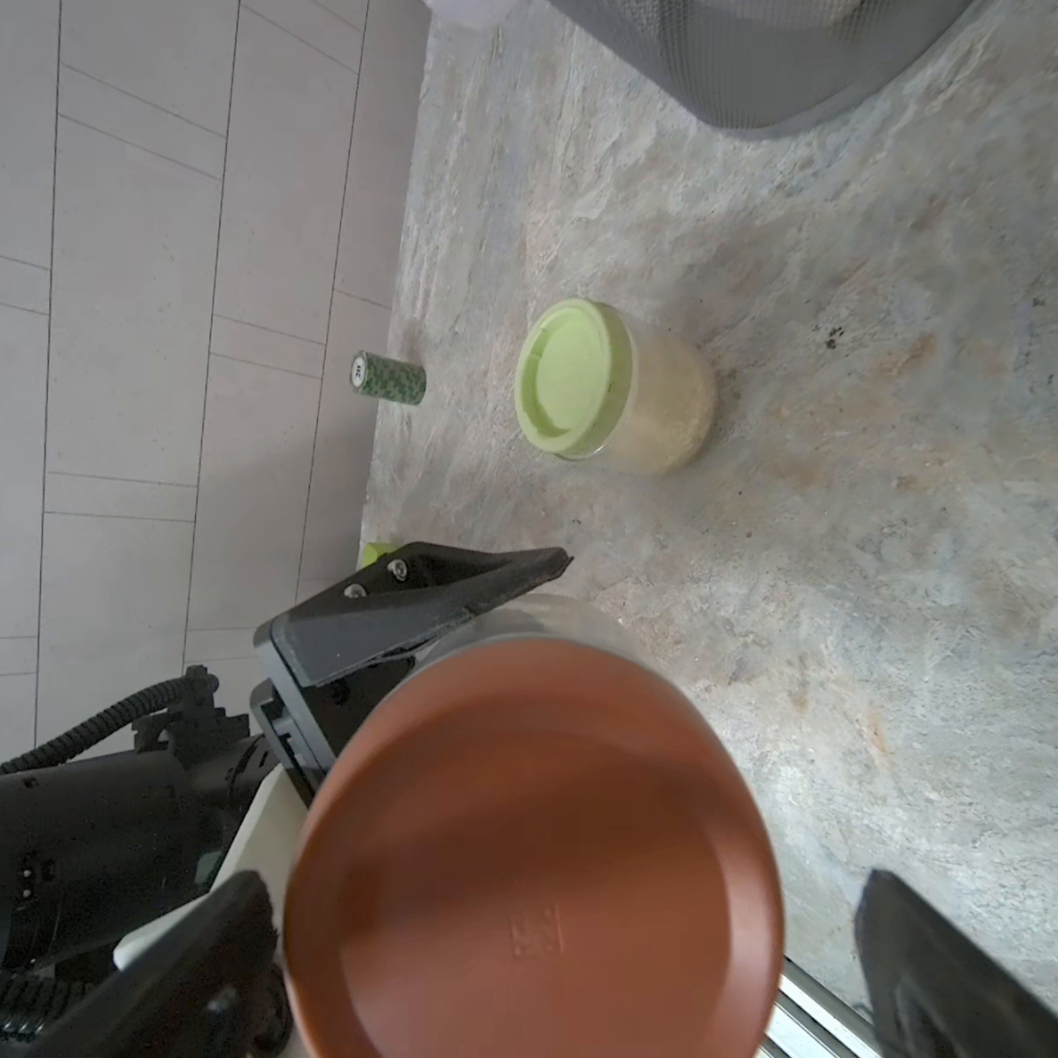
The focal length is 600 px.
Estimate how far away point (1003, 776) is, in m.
0.279
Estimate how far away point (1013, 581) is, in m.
0.277
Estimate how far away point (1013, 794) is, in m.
0.276
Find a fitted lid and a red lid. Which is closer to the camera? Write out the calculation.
Fitted lid: at (576, 354), depth ~ 33.6 cm
Red lid: at (469, 948), depth ~ 9.6 cm
Compare the depths: 9.6 < 33.6
Closer: red lid
